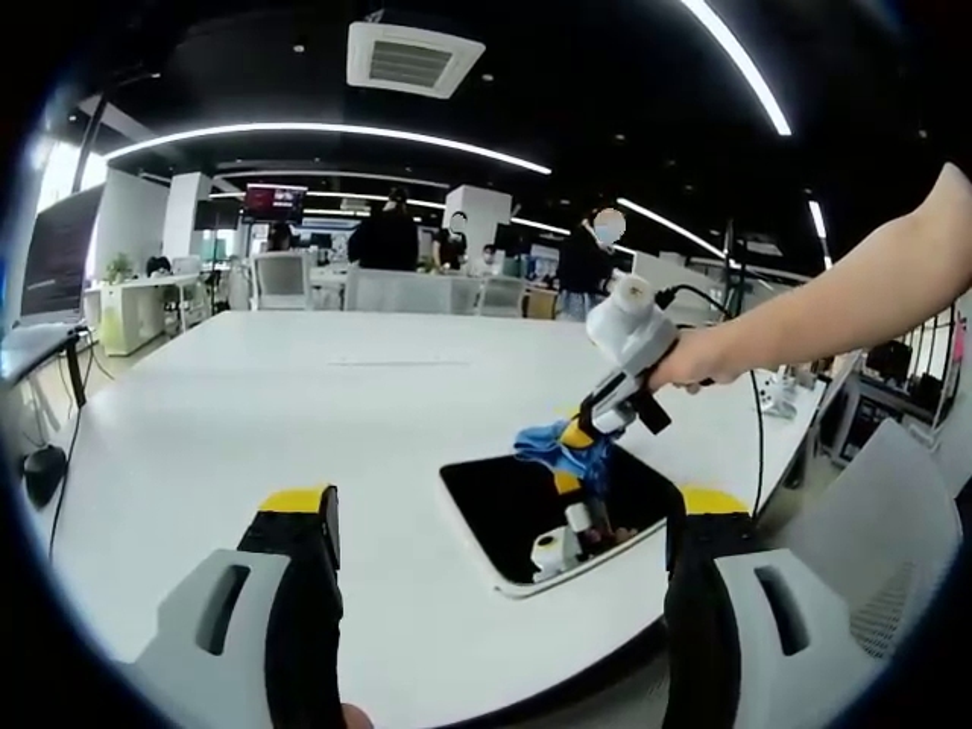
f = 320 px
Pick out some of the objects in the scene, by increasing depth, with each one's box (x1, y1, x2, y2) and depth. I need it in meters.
- white office chair: [345, 267, 453, 314]; 1.149 m
- white office chair: [251, 252, 313, 310]; 1.688 m
- black monitor: [243, 185, 305, 223]; 2.020 m
- white office chair: [477, 276, 527, 317]; 3.344 m
- black monitor: [495, 223, 530, 257]; 4.479 m

